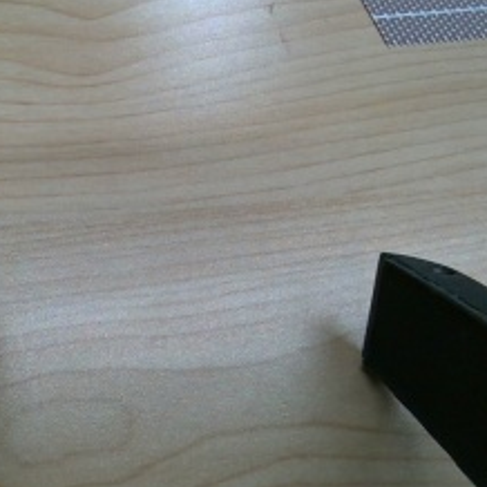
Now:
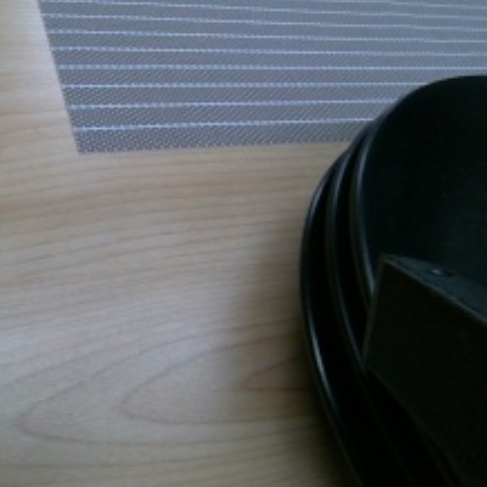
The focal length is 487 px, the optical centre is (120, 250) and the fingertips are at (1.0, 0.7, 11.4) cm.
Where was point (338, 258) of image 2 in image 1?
out of view
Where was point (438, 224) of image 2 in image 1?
out of view
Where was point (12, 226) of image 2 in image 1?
[324, 133]
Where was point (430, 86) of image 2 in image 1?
out of view
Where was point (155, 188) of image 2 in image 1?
out of view
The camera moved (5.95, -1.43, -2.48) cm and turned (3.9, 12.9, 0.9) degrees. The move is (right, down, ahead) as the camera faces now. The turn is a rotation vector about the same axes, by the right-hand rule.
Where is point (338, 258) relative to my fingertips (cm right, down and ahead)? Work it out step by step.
Match in image 1: out of view, so can't triangulate
Depth by eye ≈ 12.3 cm
Right of the camera = (x - centre x) * depth / focal length = (338 - 120) * 12.3 / 487 = 5.5 cm
Down from the camera = (y - centre y) * depth / focal length = (258 - 250) * 12.3 / 487 = 0.2 cm
From the fingertips = (right, down, depth) - fingertips = (5.5, 0.2, 12.3) - (1.0, 0.7, 11.4) = (4.5, -0.5, 0.9) cm
Between the fingers? maybe
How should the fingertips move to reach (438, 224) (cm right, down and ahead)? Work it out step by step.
Match in image 1: out of view, so can't triangulate
Depth by eye ≈ 17.2 cm
Right of the camera ≈ 11.4 cm
Down from the camera ≈ -0.9 cm
From the fingertips = (right, down, depth) - fingertips = (11.4, -0.9, 17.2) - (1.0, 0.7, 11.4) = (10.4, -1.6, 5.8) cm
Between the fingers? no
